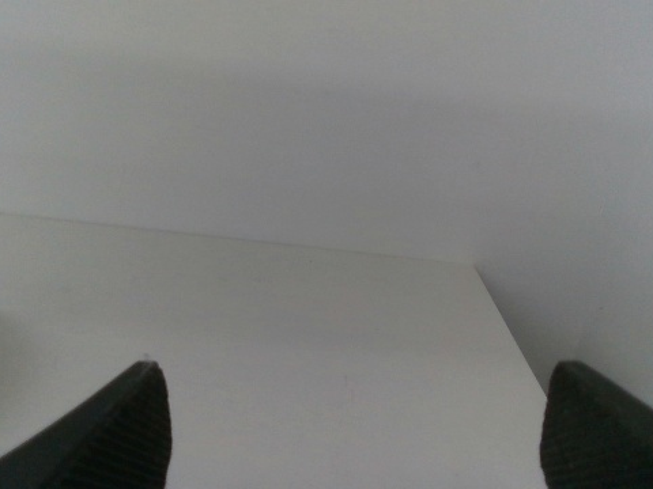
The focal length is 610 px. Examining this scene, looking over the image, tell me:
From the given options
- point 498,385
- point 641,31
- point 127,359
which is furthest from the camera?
point 641,31

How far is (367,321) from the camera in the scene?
534 mm

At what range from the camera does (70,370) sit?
1.353ft

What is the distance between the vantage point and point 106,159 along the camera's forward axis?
61.7 centimetres

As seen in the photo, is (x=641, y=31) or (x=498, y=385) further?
(x=641, y=31)

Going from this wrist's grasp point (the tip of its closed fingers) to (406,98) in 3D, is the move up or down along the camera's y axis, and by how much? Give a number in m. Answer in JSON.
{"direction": "up", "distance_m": 0.175}

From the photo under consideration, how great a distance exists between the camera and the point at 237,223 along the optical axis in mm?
655

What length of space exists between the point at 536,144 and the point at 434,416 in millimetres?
329

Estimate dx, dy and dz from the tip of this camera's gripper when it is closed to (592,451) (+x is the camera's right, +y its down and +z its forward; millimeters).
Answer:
(36, 2, -19)

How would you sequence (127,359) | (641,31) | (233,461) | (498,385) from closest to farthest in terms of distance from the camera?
(233,461)
(127,359)
(498,385)
(641,31)

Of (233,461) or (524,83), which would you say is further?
(524,83)

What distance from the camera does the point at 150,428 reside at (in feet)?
0.35

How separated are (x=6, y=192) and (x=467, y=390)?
19.26 inches

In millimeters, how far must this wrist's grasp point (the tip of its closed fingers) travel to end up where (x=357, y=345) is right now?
381

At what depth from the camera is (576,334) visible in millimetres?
728

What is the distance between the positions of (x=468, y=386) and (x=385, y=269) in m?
0.19

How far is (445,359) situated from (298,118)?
27.4cm

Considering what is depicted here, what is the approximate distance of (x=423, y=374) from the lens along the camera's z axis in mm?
474

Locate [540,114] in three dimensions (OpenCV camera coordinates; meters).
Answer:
(0.213, -0.129, 0.616)

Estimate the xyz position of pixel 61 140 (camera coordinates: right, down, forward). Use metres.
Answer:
(-0.260, -0.102, 0.606)

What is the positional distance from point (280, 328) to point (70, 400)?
0.563 ft

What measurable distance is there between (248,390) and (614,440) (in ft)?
1.14

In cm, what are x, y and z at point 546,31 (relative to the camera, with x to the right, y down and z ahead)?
(20.7, -20.1, 58.3)

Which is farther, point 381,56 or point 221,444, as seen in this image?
point 381,56

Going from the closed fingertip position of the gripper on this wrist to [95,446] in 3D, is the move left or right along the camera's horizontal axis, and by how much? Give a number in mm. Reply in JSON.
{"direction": "left", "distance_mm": 38}

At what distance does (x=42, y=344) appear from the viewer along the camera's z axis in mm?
431

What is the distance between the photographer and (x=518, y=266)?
0.69m
